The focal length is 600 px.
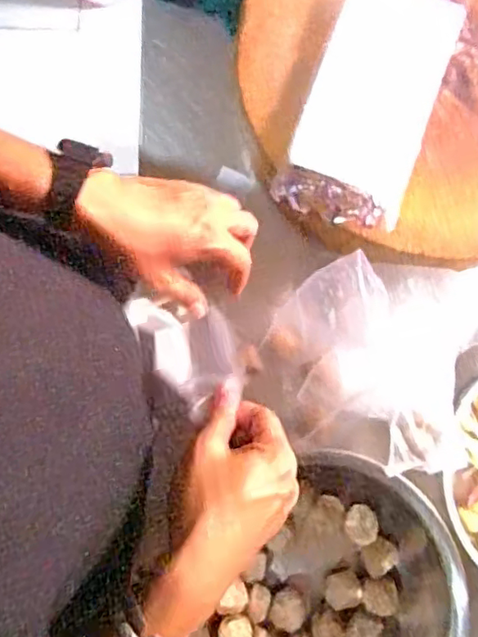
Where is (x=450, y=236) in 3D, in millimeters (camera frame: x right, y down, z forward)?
(194, -77, 534)

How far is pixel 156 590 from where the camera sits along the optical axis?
1.299ft

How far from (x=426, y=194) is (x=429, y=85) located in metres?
0.10

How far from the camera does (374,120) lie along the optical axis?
20.74 inches

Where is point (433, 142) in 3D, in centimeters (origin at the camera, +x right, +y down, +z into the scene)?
(18.3, -16.7, 53.8)

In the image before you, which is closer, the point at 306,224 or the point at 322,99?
the point at 322,99

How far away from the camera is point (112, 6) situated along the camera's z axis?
1474 mm

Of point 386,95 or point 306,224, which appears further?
point 306,224

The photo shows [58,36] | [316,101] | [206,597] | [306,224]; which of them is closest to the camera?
[206,597]

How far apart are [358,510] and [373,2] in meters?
0.48

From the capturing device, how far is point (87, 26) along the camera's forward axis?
4.971ft

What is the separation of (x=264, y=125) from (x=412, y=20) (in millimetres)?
174

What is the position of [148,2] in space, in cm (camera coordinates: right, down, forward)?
(-10.0, -34.9, 61.9)

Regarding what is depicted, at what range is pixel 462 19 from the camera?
20.95 inches

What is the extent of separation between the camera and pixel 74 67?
5.204 feet

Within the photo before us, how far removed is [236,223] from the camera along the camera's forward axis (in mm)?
480

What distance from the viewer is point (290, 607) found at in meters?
0.59

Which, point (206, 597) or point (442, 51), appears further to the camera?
point (442, 51)

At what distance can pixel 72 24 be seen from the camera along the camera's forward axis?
59.54 inches

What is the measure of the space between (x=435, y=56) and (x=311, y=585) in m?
0.51

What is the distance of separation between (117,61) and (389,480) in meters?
1.44

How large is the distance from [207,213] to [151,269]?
59mm

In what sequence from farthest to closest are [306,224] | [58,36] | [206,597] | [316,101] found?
[58,36] > [306,224] > [316,101] > [206,597]
